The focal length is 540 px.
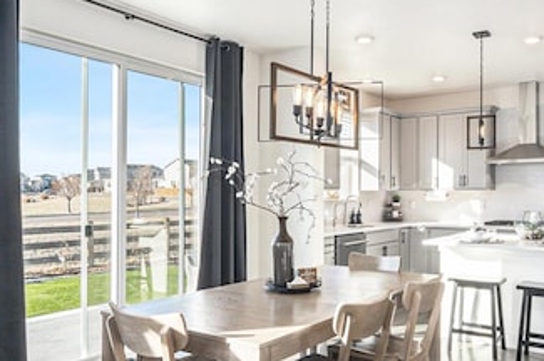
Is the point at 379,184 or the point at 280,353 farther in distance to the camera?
the point at 379,184

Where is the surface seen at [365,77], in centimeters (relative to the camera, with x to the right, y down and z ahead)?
(115, -124, 650)

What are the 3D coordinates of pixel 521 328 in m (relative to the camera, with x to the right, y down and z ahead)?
(1.89, 1.13, 3.80)

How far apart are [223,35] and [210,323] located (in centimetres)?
336

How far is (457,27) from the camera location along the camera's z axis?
175 inches

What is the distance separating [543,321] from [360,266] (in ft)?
5.61

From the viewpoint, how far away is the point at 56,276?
4.13 metres

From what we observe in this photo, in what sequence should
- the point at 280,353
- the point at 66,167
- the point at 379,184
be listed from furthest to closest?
the point at 379,184, the point at 66,167, the point at 280,353

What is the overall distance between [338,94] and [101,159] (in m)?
2.03

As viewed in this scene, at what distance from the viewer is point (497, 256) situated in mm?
4408

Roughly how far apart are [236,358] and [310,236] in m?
3.28

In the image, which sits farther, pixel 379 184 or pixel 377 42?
pixel 379 184

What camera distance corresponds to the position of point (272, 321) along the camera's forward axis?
231 cm

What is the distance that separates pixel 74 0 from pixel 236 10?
1.14m

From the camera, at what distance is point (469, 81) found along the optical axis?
6.45 meters

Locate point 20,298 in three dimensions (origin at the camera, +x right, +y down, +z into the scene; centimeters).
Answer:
(-155, 75, 360)

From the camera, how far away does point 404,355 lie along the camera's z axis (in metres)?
2.71

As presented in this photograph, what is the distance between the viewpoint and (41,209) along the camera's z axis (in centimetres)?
403

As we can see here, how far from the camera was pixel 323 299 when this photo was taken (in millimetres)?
2713

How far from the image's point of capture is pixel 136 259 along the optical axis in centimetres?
455

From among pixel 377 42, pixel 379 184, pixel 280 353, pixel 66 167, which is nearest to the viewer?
pixel 280 353

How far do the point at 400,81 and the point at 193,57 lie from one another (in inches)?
109

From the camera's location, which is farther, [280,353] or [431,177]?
[431,177]
